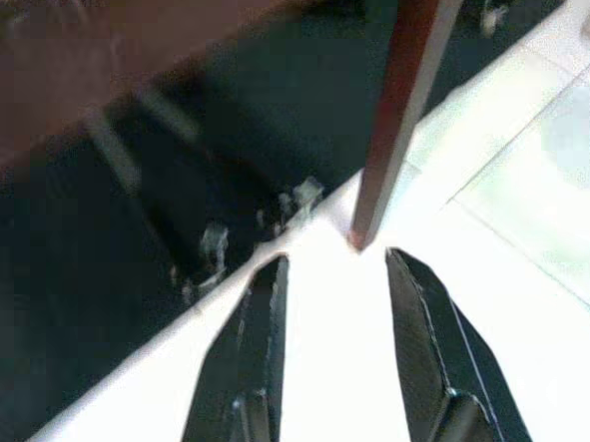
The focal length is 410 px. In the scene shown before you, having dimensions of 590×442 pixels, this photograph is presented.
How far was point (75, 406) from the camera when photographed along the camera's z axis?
706 millimetres

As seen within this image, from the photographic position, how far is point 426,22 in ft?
1.206

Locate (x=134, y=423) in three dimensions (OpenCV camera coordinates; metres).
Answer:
(-0.274, 0.345, 0.694)

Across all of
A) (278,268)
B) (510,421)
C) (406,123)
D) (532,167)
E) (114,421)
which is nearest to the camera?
(510,421)

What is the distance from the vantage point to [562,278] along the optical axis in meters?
0.782

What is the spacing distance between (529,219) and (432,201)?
0.207 m

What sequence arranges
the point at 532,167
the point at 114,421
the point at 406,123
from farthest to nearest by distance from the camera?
the point at 532,167 → the point at 114,421 → the point at 406,123

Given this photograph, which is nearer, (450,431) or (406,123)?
(450,431)

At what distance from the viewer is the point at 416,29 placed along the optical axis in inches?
15.05

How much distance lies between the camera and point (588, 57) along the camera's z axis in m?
1.037

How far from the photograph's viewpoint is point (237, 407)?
0.219 feet

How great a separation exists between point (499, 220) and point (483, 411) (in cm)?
88.0

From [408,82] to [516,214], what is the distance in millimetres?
561

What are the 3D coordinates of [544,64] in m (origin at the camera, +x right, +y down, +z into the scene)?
(0.662, -0.416, 1.033)

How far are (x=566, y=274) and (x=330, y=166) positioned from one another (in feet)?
1.733

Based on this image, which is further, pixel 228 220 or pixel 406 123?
pixel 228 220

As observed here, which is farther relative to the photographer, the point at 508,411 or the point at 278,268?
the point at 278,268

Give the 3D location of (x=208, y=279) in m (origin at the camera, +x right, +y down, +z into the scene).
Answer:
(-0.166, 0.112, 0.777)

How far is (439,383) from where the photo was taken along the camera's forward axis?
0.069 meters

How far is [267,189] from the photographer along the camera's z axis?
834 mm

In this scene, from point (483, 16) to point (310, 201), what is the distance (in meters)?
0.767

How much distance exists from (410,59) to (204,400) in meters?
0.418

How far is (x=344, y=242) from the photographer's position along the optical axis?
832mm
